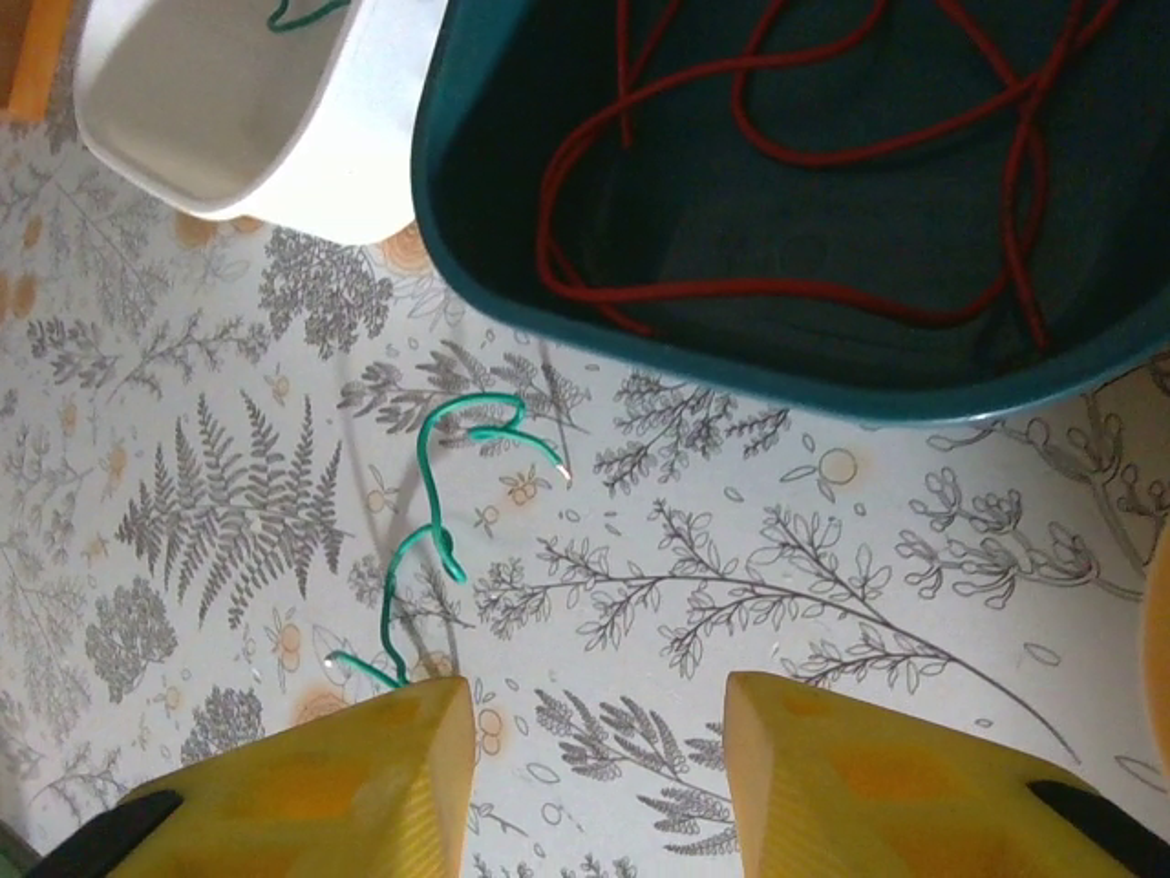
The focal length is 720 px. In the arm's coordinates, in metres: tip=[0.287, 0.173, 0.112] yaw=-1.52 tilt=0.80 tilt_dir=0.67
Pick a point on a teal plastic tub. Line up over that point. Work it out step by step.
Teal plastic tub: at (688, 205)
Going straight down, the gripper lands at: (798, 641)
Error right in the picture ≈ -0.020 m
Error up in the picture ≈ 0.119 m
Picture right, in the arm's axes = (cos(yaw), sin(yaw)) = (cos(-1.52), sin(-1.52)) = (0.051, -0.999)
Picture up, in the arm's axes = (-sin(yaw), cos(yaw)) = (0.999, 0.051)
Move = error right × picture right + error up × picture up = -0.020 × (0.051, -0.999) + 0.119 × (0.999, 0.051) = (0.118, 0.026) m
Goal = tip + move = (0.287, 0.173) + (0.118, 0.026) = (0.405, 0.199) m
Distance to move = √(0.118² + 0.026²) = 0.121 m
Lined up already (within 0.02 m)? 0.121 ≥ 0.02, so no
